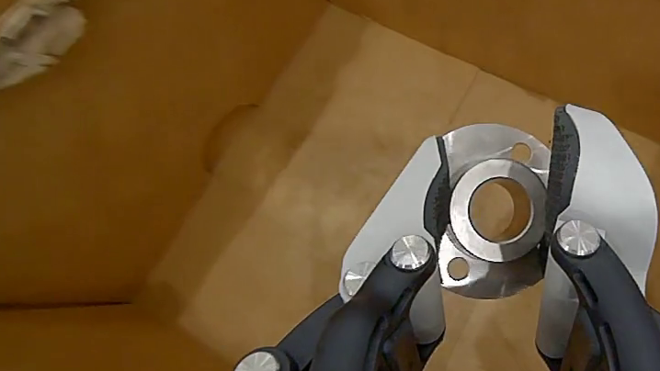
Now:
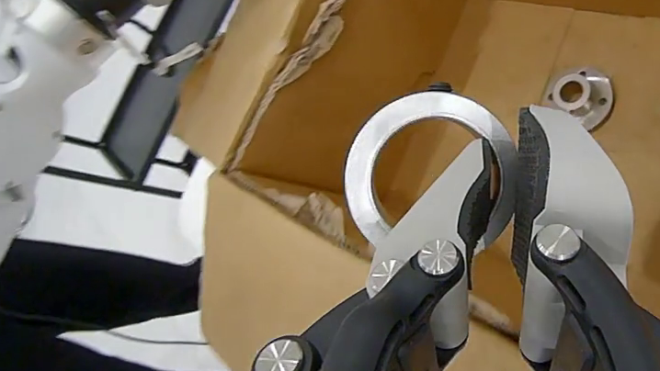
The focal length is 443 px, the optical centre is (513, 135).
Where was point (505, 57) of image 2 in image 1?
[370, 109]
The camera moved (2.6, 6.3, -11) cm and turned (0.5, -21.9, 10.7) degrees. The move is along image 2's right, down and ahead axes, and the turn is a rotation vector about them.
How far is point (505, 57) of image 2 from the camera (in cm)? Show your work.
In image 1: (370, 109)
Lens distortion: small
With the camera's turn undone = (370, 109) rotated by (-0.5, 21.9, -10.7) degrees = (541, 124)
Shift in y = 124 − 57 = 67 px
Pixels from centre = 124 − 135 = -11 px
Depth = (focal length × move down − pixels from centre × move ahead) ÷ shift = (443 × 6.3 − (-11) × (-11)) ÷ 67 = (2790.9 − 121) ÷ 67 = 2669.9 ÷ 67 = 39.8 cm
